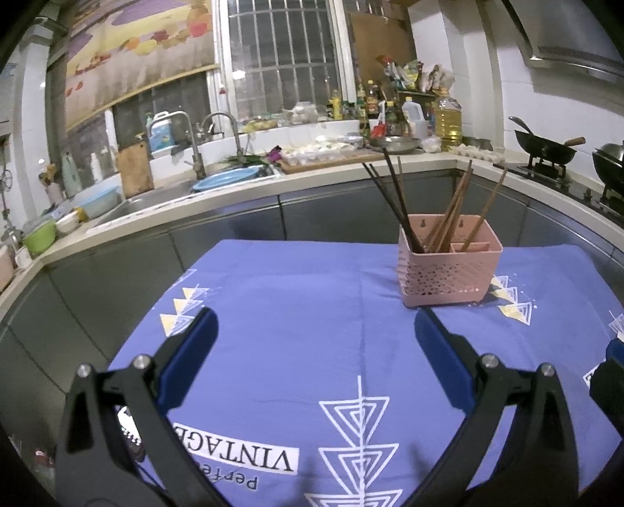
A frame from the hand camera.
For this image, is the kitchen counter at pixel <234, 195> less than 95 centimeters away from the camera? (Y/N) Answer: Y
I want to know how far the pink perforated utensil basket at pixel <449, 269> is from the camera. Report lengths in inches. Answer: about 12.0 inches
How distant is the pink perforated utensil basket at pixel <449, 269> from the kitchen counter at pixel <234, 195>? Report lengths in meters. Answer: about 0.604 meters
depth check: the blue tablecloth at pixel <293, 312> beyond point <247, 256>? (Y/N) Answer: N
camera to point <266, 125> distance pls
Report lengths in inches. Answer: about 42.8 inches
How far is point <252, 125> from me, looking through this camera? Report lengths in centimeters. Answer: about 106.2 centimeters
